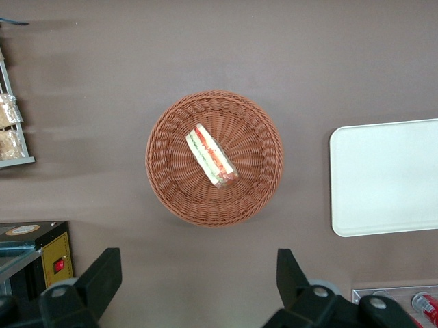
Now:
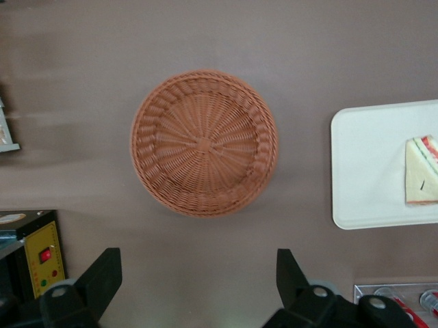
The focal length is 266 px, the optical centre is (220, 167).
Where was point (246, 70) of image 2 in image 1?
[253, 90]
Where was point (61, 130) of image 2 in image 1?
[76, 144]
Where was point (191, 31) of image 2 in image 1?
[203, 55]
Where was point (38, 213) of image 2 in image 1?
[52, 224]
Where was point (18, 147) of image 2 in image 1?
[33, 160]
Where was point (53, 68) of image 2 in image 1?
[71, 86]
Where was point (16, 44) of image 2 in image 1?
[37, 63]
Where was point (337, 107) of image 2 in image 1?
[335, 125]
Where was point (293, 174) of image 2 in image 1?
[295, 186]
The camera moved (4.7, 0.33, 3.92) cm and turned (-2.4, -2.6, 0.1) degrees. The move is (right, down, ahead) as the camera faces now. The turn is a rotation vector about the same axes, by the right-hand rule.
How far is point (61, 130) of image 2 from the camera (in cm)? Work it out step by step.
Same point in image 1: (76, 144)
Lens distortion: small
With the camera's turn undone = (76, 144) rotated by (2.4, 2.6, -0.1) degrees = (91, 134)
Disparity in x = 91 - 61 = 30 px
Pixels from centre = 91 - 220 = -129 px
Depth = (focal length * move right - pixels from centre * move ahead) / disparity = (266 * 4.7 - (-129) * 3.92) / 30 = (1250.2 - (-505.68)) / 30 = 1755.88 / 30 = 58.5 cm
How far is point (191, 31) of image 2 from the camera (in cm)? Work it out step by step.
Same point in image 1: (203, 55)
Lens distortion: small
With the camera's turn undone = (203, 55) rotated by (2.4, 2.6, -0.1) degrees = (215, 42)
Disparity in x = 215 - 191 = 24 px
Pixels from centre = 215 - 220 = -5 px
Depth = (focal length * move right - pixels from centre * move ahead) / disparity = (266 * 4.7 - (-5) * 3.92) / 24 = (1250.2 - (-19.6)) / 24 = 1269.8 / 24 = 52.9 cm
